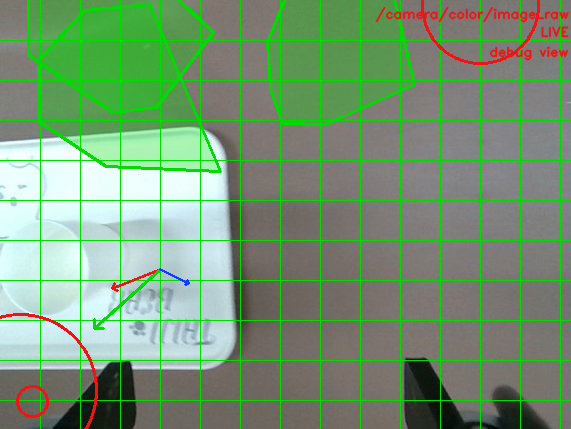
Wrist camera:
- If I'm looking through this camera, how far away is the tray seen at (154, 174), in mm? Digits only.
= 432
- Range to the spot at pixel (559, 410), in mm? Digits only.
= 385
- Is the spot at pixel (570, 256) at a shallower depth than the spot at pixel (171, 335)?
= Yep
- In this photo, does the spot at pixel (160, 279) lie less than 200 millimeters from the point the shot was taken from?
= Nope
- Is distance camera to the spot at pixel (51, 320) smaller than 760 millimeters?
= Yep
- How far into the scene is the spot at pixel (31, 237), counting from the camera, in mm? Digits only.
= 389
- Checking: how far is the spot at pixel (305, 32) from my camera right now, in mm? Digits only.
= 407
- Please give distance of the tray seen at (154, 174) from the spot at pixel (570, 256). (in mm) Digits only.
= 374
